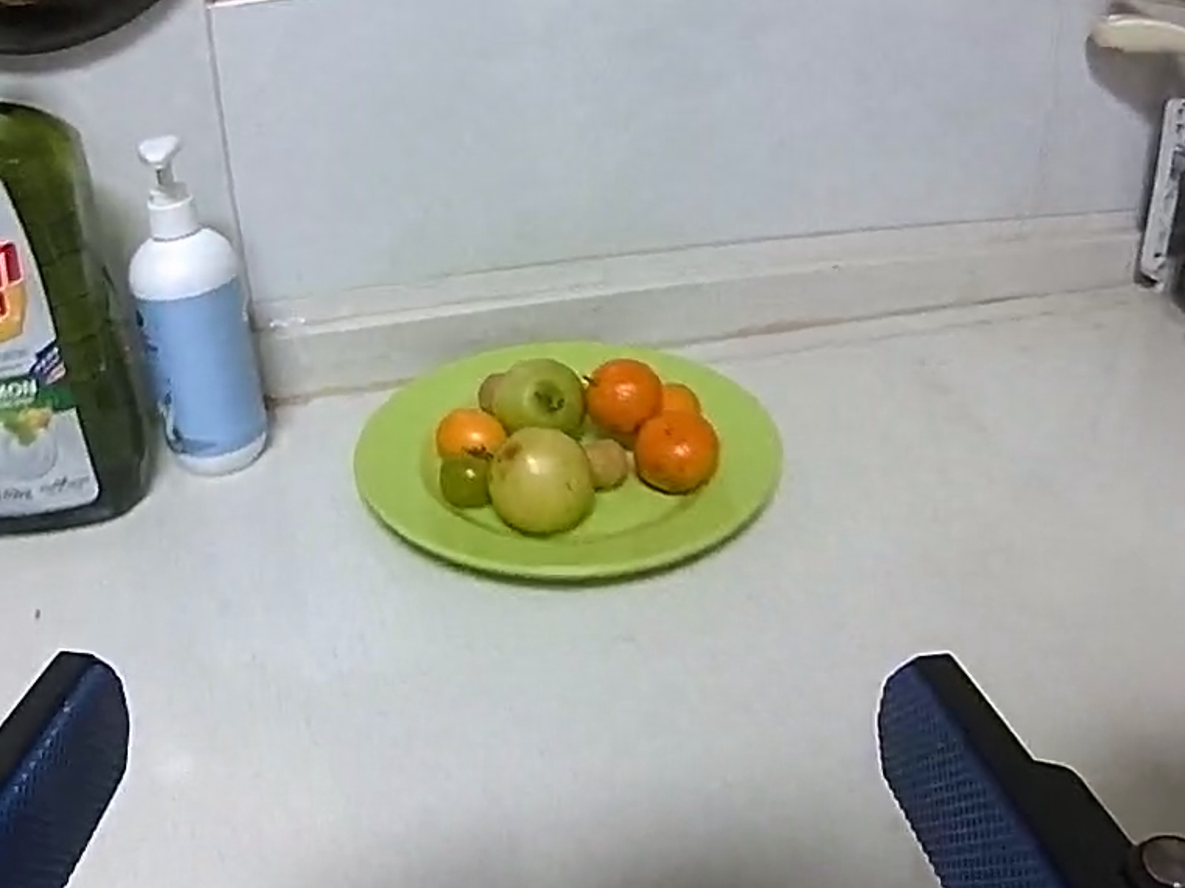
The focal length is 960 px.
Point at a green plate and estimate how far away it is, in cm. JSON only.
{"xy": [639, 528], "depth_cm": 45.0}
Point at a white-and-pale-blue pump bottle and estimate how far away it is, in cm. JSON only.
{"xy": [189, 288], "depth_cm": 47.1}
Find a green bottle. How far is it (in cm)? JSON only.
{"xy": [25, 359], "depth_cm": 43.2}
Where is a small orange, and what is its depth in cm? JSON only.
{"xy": [673, 443], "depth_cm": 46.6}
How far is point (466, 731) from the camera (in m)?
0.357
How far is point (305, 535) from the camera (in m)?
0.478
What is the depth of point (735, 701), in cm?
36.1
